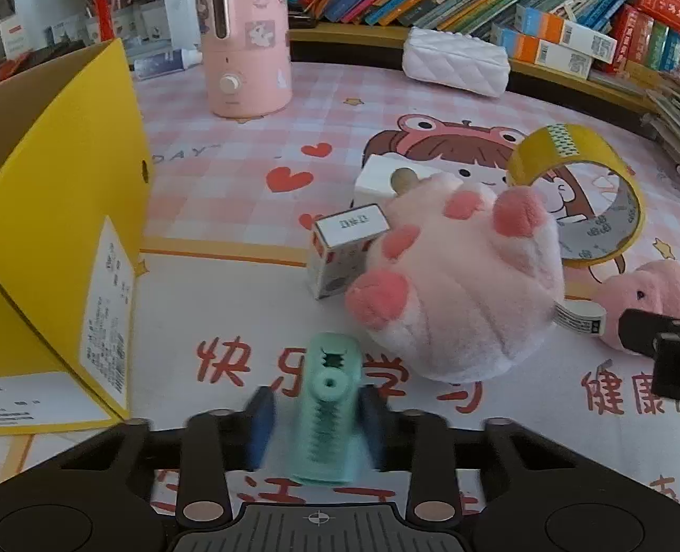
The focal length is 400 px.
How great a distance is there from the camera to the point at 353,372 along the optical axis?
0.147 metres

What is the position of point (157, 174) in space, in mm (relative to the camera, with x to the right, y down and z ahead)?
(-145, -84, 286)

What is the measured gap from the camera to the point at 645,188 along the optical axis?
1.052 ft

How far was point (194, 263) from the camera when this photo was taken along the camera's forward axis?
220mm

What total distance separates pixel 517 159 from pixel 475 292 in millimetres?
133

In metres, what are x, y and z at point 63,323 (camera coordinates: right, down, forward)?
(-0.096, 0.015, 0.112)

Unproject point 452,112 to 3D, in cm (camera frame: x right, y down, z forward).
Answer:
(11.8, -17.1, 37.6)

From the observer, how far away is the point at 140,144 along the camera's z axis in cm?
24.8

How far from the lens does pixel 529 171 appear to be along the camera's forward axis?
0.664 ft

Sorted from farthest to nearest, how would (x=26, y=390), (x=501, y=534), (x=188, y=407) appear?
(x=188, y=407) > (x=26, y=390) > (x=501, y=534)

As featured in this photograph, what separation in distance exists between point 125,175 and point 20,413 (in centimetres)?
15.1

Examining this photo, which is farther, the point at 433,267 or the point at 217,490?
the point at 433,267

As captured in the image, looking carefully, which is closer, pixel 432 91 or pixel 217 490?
pixel 217 490

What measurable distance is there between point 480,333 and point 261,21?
1.006 ft

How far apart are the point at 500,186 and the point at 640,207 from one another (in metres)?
0.121

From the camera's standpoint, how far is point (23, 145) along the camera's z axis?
9.5cm

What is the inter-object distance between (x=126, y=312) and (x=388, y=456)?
0.155 metres

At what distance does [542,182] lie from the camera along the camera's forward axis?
0.299 m

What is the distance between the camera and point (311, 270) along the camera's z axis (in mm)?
192

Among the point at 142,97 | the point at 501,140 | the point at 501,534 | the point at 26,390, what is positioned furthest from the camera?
the point at 142,97

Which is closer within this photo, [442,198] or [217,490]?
[217,490]

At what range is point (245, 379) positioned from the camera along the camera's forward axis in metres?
0.173

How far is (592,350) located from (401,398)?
0.118 metres
